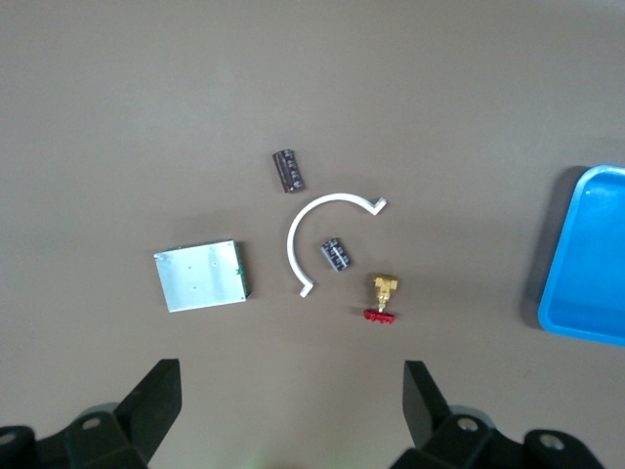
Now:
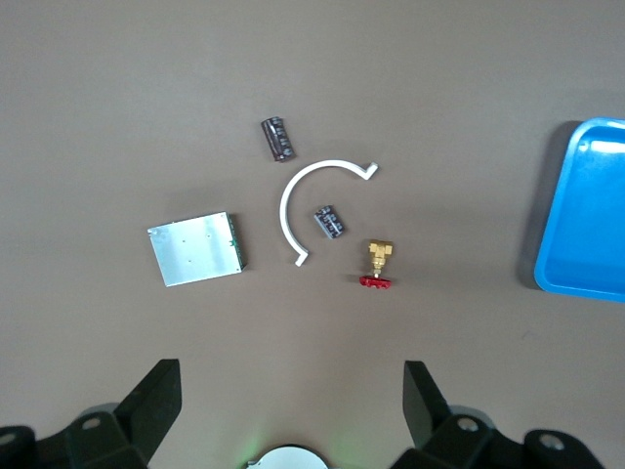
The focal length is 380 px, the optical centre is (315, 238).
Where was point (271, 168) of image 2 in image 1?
[281, 199]
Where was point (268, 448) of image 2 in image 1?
out of view
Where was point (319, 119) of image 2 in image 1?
[330, 153]
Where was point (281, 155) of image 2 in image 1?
[291, 187]
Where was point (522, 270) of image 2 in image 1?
[526, 310]
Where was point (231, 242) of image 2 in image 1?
[237, 271]
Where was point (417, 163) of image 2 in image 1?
[425, 200]
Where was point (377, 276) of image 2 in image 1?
[381, 310]
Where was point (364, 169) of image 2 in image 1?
[373, 204]
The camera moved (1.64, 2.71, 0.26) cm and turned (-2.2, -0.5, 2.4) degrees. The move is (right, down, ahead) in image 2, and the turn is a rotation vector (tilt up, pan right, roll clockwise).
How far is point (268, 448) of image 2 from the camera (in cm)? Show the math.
In image 1: out of view, so can't triangulate
Depth ≈ 71.4 cm
